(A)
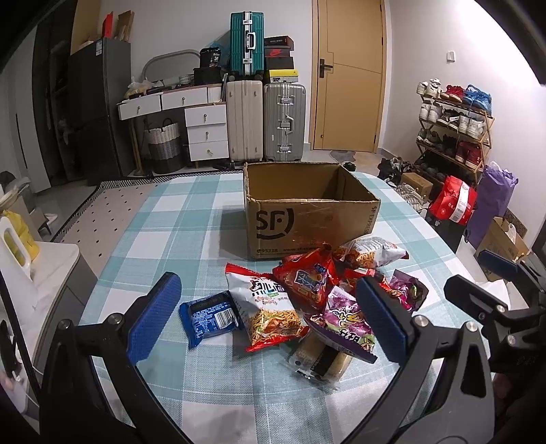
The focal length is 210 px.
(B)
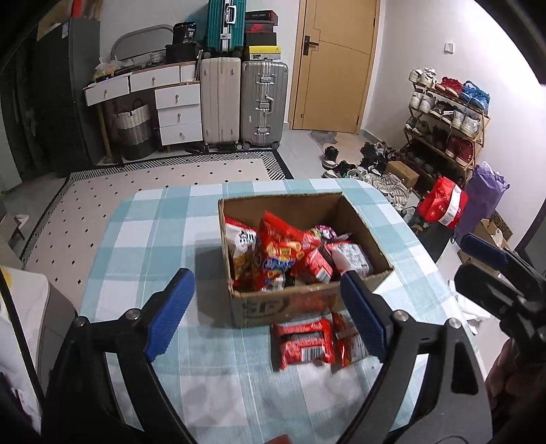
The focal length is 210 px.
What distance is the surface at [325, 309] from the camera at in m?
0.257

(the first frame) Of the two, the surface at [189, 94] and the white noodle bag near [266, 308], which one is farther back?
surface at [189, 94]

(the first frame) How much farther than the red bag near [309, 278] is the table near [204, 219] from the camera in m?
0.204

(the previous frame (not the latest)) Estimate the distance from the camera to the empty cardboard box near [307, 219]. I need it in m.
0.286

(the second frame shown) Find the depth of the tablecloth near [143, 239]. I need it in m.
0.354

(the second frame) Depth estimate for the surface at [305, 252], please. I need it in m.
0.248

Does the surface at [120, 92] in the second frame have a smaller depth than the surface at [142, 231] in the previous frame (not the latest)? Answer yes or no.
No.

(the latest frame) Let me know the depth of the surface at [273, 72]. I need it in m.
1.328

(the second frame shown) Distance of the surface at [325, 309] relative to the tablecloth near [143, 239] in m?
0.344

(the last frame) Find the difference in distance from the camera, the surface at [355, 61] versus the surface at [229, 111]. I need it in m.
0.319

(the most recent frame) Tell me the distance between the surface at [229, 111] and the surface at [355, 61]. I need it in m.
1.730

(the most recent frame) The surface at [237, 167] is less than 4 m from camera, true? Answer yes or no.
Yes.

